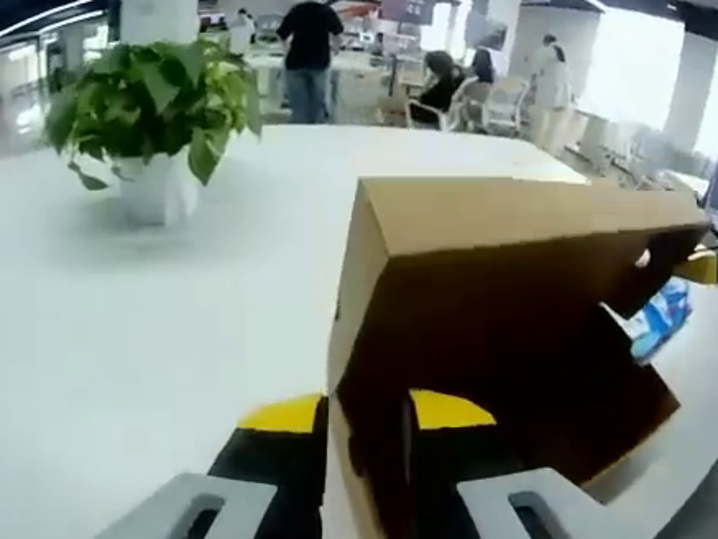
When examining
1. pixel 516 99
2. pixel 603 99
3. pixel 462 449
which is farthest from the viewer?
pixel 603 99

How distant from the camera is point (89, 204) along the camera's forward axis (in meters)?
0.534

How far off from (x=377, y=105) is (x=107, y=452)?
3182mm

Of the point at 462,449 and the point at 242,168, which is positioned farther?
the point at 242,168

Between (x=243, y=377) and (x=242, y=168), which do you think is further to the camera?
(x=242, y=168)

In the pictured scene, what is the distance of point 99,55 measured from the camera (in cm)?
32.1

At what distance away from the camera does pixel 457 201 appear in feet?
0.444

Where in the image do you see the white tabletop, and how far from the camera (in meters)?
[74,326], 0.318 meters

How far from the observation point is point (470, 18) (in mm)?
2740

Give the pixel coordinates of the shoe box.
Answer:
(487, 342)

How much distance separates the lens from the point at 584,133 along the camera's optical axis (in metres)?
3.869

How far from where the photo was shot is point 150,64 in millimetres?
317

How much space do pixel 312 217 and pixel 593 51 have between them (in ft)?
19.408

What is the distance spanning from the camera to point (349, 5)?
4.999 metres

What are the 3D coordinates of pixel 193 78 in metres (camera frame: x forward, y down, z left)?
(0.357, -0.238, 0.215)

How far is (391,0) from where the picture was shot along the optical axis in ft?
8.271

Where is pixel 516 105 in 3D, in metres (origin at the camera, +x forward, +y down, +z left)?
(2.966, -1.625, -1.597)

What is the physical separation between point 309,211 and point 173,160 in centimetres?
24.5

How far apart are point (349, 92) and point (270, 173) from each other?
8.239ft
